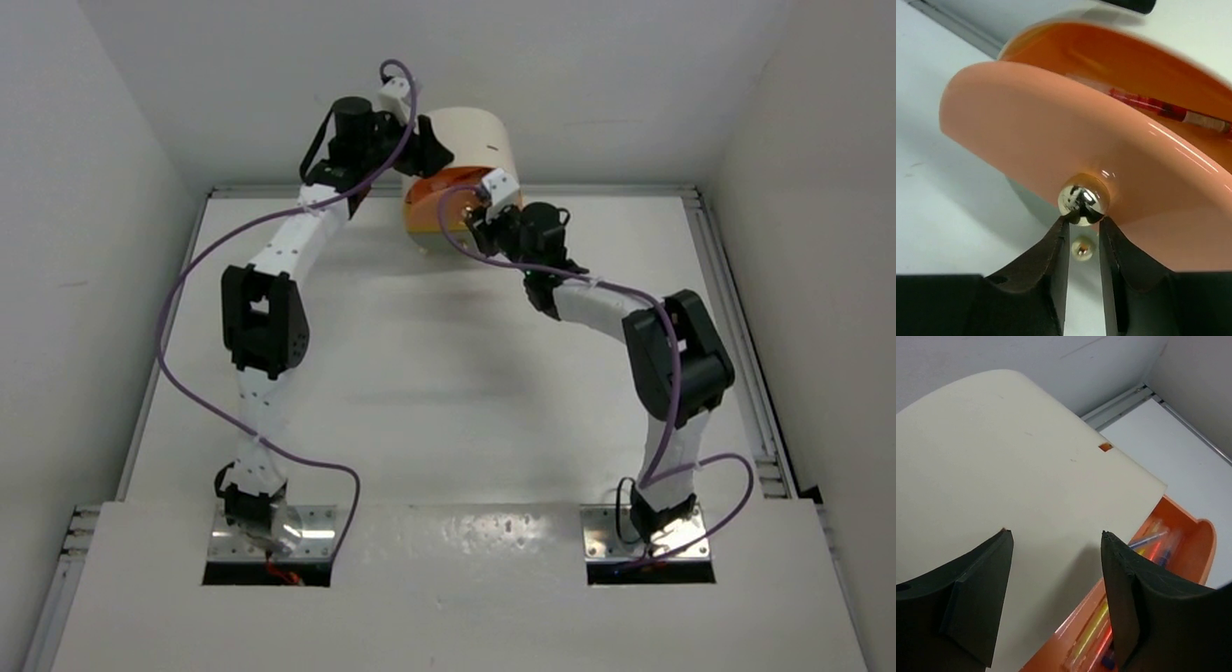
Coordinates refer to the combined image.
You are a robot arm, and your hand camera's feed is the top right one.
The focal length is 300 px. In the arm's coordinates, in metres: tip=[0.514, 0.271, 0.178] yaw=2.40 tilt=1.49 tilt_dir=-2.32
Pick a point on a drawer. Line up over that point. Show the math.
Drawer: pixel (1031, 109)
Where the gripper would land: (1084, 225)
Error right in the picture ≈ -0.029 m
Error up in the picture ≈ 0.037 m
Picture right, in the arm's axes = (cos(yaw), sin(yaw)) = (cos(2.40), sin(2.40)) = (-0.737, 0.675)
Picture up, in the arm's axes = (-sin(yaw), cos(yaw)) = (-0.675, -0.737)
Move = error right × picture right + error up × picture up = -0.029 × (-0.737, 0.675) + 0.037 × (-0.675, -0.737) = (-0.004, -0.047) m
Goal = tip + move = (0.514, 0.271) + (-0.004, -0.047) = (0.510, 0.224) m
Distance to move = √((-0.004)² + (-0.047)²) = 0.047 m
Lined up already (within 0.02 m)? 0.047 ≥ 0.02, so no
